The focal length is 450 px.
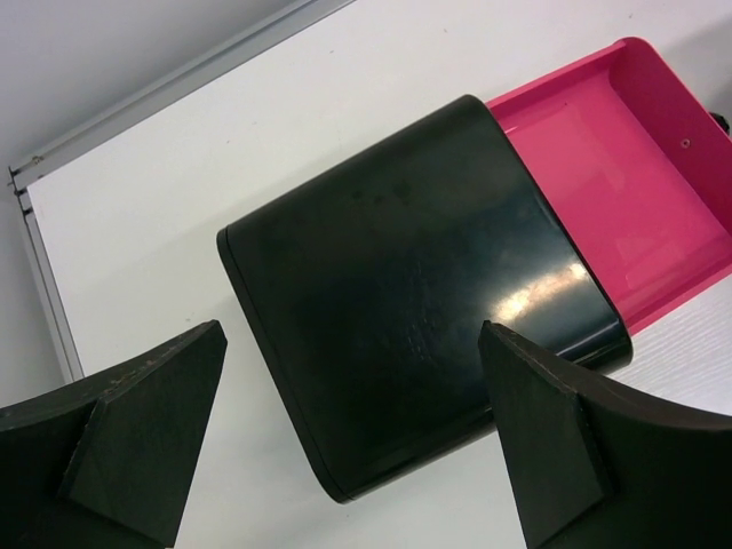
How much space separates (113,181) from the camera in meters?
0.53

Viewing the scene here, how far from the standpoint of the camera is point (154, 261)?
49.7 centimetres

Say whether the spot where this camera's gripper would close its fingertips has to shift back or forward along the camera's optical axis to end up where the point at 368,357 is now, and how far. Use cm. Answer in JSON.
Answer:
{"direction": "forward", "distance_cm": 10.6}

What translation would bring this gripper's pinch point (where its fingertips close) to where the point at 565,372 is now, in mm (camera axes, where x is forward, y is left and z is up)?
(-52, -49, -3)

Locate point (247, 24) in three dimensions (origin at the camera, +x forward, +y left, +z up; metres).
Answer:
(0.533, 0.147, 0.300)

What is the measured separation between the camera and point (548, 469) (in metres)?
0.10

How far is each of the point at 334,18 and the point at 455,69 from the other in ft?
0.51

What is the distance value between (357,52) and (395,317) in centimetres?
36.5

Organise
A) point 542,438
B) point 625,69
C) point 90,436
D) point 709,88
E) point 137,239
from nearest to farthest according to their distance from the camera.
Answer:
point 90,436
point 542,438
point 625,69
point 709,88
point 137,239

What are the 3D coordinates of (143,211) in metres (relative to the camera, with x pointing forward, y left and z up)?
(0.511, 0.260, 0.073)

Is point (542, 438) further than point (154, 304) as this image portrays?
No

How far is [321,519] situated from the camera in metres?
0.42

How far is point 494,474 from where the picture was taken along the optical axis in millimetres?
401

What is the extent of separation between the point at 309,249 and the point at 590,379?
20.0 centimetres

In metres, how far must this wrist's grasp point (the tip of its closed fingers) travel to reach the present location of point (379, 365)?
0.11

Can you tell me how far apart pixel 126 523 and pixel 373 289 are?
183 millimetres

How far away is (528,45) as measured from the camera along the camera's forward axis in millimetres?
464

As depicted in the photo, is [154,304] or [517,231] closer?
[517,231]

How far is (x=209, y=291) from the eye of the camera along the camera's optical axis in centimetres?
47.9

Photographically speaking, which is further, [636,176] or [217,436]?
[217,436]

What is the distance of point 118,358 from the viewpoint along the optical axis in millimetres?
485

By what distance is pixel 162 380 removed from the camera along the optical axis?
0.10 metres

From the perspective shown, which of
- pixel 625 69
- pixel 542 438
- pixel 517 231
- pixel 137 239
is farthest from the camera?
pixel 137 239

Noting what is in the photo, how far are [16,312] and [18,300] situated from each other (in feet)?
0.06

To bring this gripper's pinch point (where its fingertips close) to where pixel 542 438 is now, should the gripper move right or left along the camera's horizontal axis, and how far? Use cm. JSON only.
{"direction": "right", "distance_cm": 4.5}

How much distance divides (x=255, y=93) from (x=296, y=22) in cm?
9.8

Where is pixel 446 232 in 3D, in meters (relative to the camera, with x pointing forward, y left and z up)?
(0.259, -0.044, 0.024)
